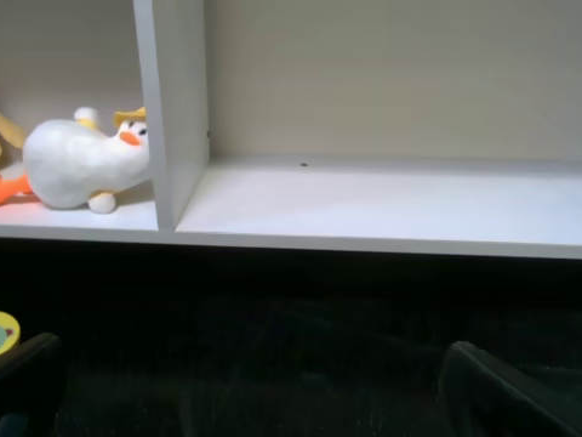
Relative to the camera, is the spot at pixel (x=252, y=412) nearer than the spot at pixel (x=354, y=160)? -> Yep.
how far apart the spot at pixel (x=354, y=160) and the spot at pixel (x=479, y=182)
I need it in m. -> 0.127
Does the camera see the spot at pixel (x=378, y=186) from a shorter distance than the spot at pixel (x=489, y=403)? -> Nope.
The spot at pixel (x=479, y=182) is how far from the camera? I need it in m. -> 0.413
